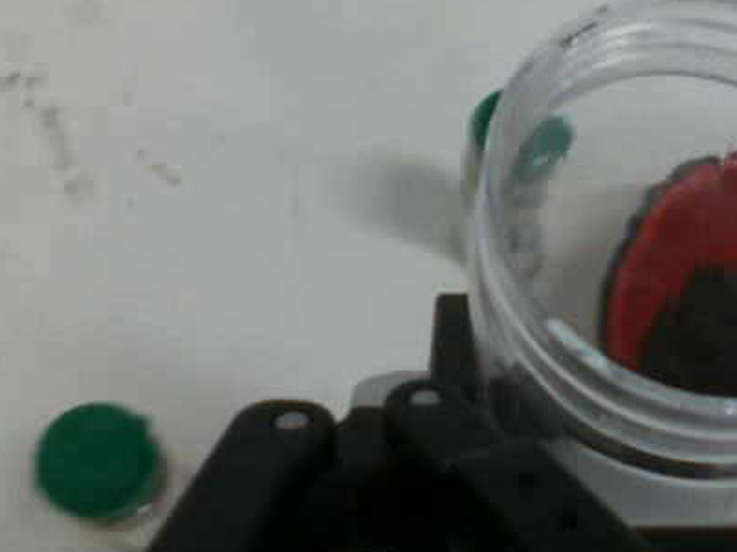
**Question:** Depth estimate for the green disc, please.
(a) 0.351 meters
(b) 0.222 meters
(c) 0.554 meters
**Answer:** (a)

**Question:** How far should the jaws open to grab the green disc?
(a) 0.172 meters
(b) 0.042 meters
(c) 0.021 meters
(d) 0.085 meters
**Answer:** (b)

